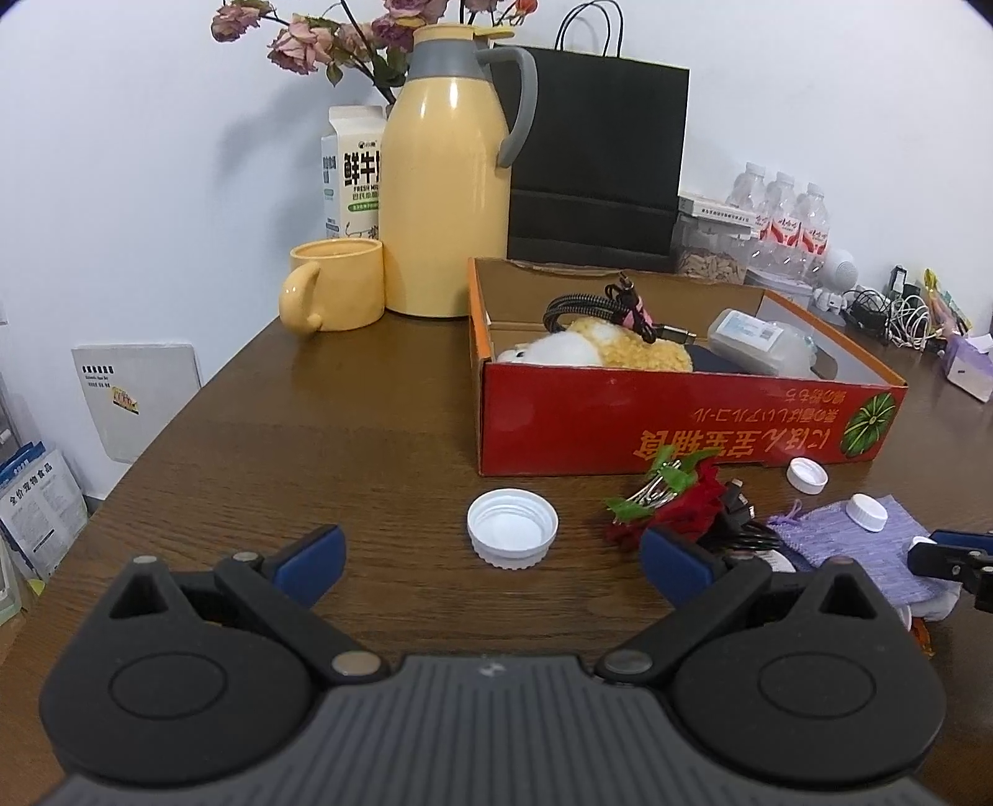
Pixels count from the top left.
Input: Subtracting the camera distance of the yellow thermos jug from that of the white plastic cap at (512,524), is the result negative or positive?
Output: Negative.
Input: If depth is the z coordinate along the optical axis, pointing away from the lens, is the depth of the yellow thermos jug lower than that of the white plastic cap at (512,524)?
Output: No.
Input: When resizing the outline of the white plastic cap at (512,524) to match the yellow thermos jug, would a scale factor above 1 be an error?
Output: No.
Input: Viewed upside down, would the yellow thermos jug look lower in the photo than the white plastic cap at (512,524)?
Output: Yes.
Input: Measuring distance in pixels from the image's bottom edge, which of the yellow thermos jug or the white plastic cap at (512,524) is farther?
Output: The yellow thermos jug.
